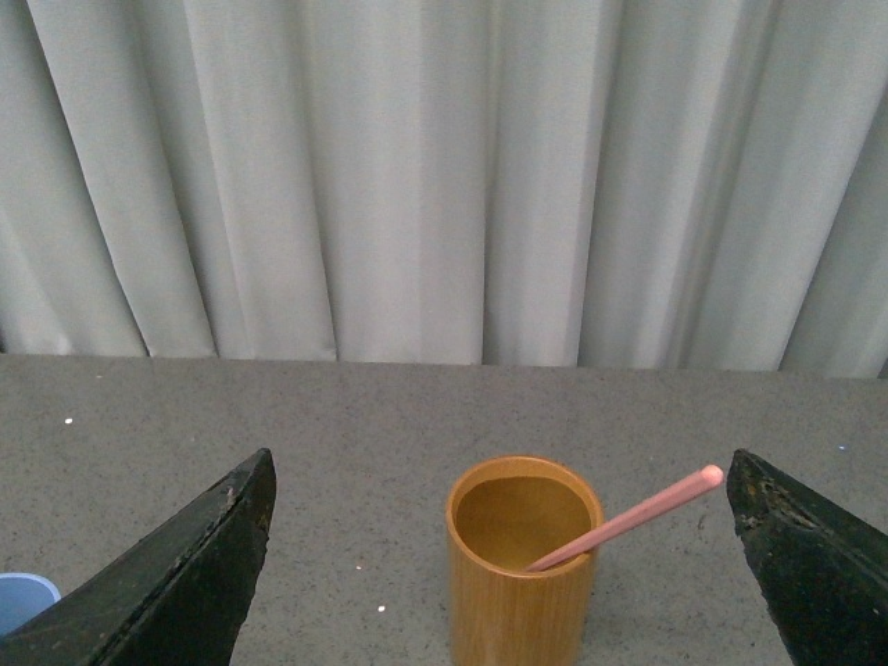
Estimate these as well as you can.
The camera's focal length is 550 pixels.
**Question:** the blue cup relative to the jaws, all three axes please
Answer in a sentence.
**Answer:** The hand-frame displacement from the fingertips to the blue cup is 22 cm to the left, 18 cm down and 10 cm forward.

